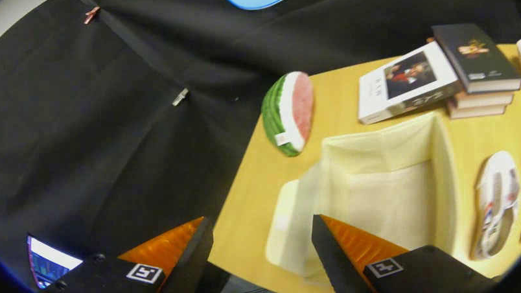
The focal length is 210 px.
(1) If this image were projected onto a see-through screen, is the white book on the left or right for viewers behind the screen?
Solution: Left
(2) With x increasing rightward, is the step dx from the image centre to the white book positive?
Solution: Yes
